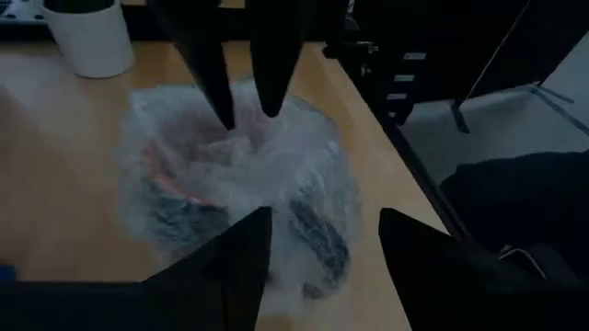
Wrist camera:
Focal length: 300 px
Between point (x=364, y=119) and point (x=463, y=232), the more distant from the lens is point (x=364, y=119).
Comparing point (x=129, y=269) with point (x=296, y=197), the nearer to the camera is point (x=296, y=197).
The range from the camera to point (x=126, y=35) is 0.365 meters.
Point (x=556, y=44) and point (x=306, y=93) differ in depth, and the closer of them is point (x=306, y=93).
